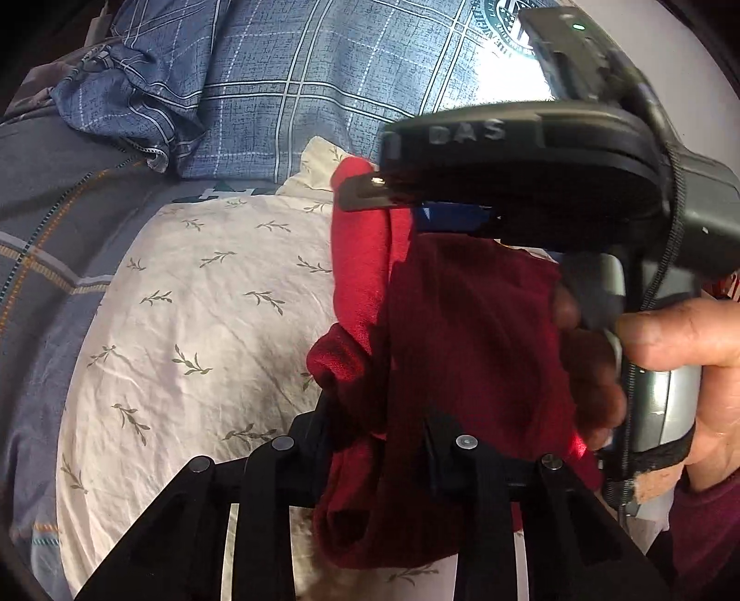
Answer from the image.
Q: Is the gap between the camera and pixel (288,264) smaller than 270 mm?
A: yes
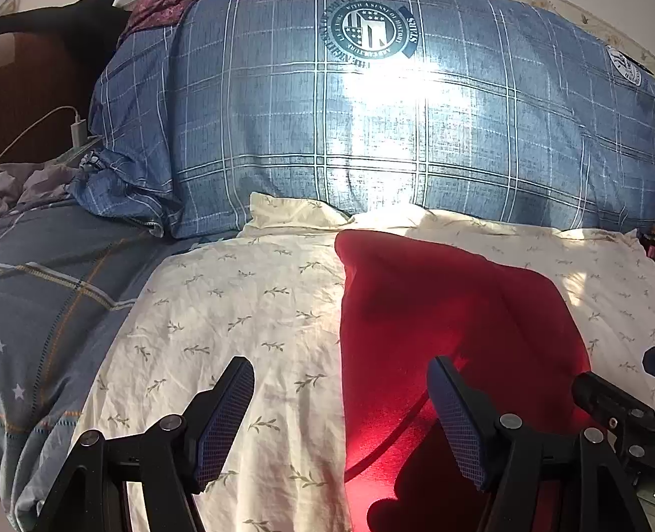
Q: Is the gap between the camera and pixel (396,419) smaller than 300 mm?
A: yes
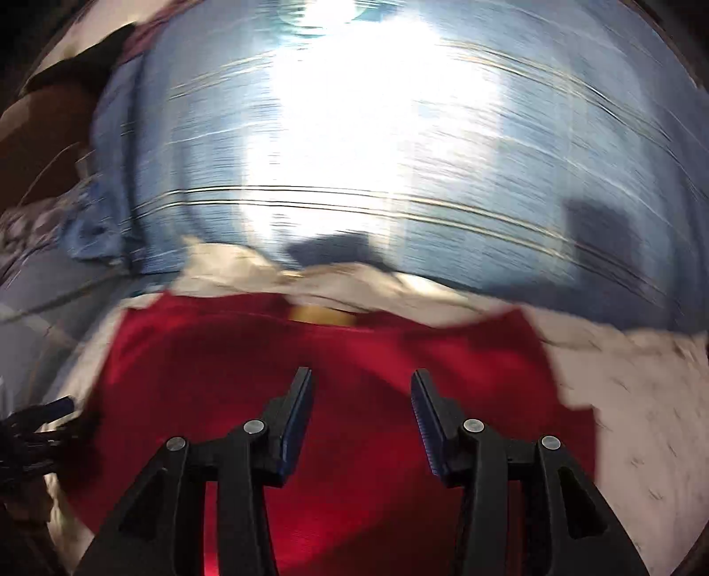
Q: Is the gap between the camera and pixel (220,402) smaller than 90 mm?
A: no
